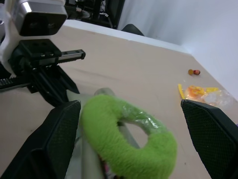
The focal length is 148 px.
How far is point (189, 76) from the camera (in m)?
0.593
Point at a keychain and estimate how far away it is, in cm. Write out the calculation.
Pixel: (126, 145)
Edges: (82, 117), (174, 166)
Size in pixels = √((174 - 82)² + (166 - 117)²) = 104 px
Physical size ≈ 6.7 cm
Distance from the camera = focal length × physical size / size in pixels = 148 × 6.7 / 104 = 9.5 cm
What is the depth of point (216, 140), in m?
0.067
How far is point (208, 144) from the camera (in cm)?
7.3
